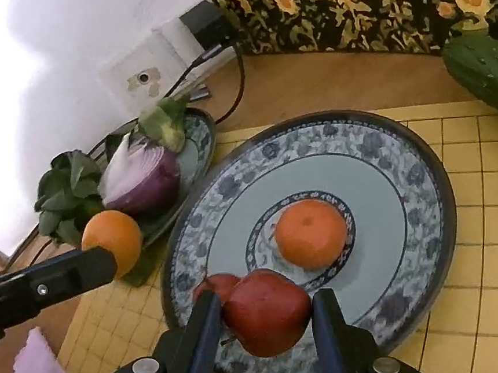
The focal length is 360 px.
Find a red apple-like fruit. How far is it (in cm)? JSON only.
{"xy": [266, 311], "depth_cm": 11.3}
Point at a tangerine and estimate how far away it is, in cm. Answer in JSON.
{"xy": [311, 233], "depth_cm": 16.6}
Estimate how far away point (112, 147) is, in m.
0.295
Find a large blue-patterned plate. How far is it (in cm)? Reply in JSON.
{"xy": [362, 162], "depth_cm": 20.8}
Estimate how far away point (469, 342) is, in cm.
12.9
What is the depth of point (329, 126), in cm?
22.7
